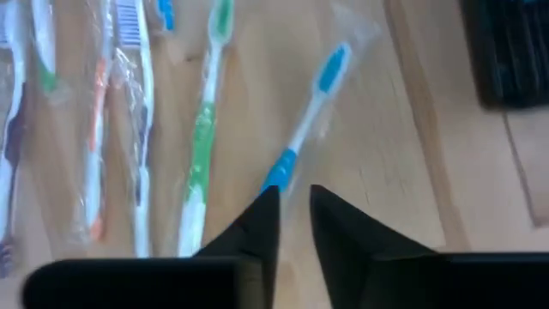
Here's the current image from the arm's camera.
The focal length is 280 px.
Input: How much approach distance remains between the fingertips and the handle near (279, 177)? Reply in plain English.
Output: In the gripper's forward direction, the gap from the tips to the handle near (279, 177) measures 0.050 meters.
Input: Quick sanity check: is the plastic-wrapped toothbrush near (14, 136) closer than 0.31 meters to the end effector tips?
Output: yes
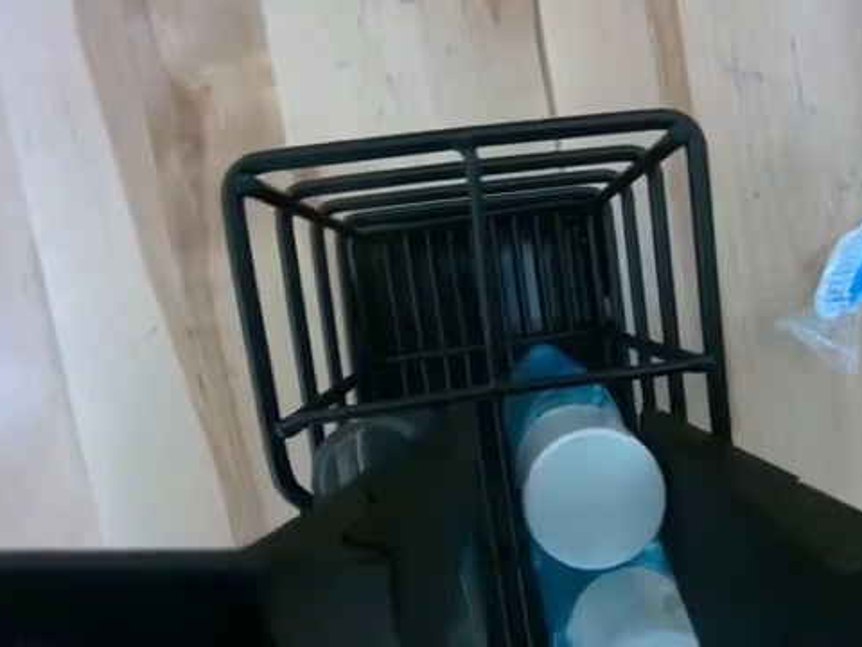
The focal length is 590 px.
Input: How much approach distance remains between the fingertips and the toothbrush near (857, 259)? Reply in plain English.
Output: In the gripper's forward direction, the gap from the tips to the toothbrush near (857, 259) measures 0.088 meters.
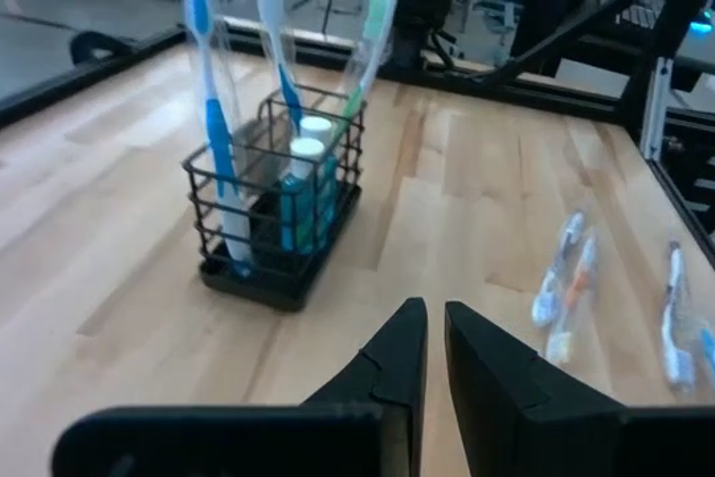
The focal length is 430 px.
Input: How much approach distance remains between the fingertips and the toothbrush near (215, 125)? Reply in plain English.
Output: In the gripper's forward direction, the gap from the tips to the toothbrush near (215, 125) measures 0.172 meters.
